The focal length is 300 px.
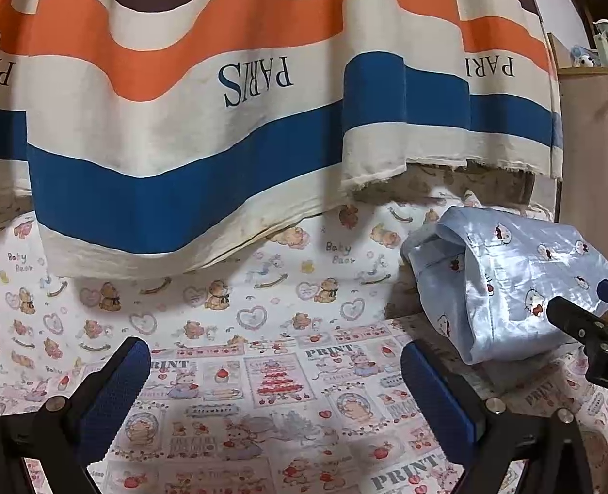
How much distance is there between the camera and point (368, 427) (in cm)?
19.9

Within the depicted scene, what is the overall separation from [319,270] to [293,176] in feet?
0.37

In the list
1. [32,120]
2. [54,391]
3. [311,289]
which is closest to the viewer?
[32,120]

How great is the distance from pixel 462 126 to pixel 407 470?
350mm

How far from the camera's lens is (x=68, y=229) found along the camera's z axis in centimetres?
18.0

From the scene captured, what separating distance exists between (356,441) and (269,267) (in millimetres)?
203

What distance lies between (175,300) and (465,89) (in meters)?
0.43

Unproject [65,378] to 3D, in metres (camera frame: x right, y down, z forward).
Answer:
(-0.243, 0.137, 0.213)

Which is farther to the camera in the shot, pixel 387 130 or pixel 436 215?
pixel 436 215

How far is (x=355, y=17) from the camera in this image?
0.676 ft

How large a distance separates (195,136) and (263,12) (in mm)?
137

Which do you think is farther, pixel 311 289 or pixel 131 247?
pixel 311 289

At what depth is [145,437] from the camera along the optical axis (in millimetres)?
167

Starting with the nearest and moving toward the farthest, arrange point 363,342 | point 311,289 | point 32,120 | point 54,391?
point 32,120, point 54,391, point 363,342, point 311,289

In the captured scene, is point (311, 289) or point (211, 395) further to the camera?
point (311, 289)

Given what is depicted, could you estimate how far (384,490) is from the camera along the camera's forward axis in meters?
0.14

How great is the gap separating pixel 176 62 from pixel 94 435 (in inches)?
10.38

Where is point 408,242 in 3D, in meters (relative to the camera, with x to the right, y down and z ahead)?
(0.134, -0.006, 0.369)

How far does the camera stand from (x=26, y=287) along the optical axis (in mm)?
240

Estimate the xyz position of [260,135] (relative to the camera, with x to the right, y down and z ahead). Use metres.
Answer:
(-0.040, -0.106, 0.268)

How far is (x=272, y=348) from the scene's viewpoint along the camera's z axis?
303 millimetres

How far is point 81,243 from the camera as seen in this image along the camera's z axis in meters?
0.18

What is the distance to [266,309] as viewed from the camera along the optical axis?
0.34 metres
